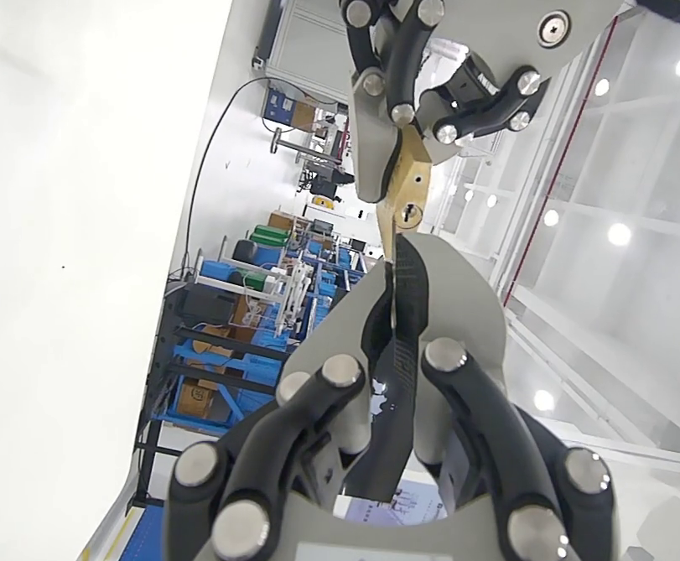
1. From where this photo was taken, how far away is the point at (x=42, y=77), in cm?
roughly 21.8 cm
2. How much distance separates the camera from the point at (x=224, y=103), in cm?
roughly 261.5 cm
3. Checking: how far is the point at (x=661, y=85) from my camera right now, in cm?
roughly 336.1 cm
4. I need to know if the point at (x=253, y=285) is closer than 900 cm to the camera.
yes
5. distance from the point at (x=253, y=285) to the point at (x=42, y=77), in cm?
roughly 341.1 cm
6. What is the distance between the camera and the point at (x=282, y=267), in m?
roughly 4.296 m
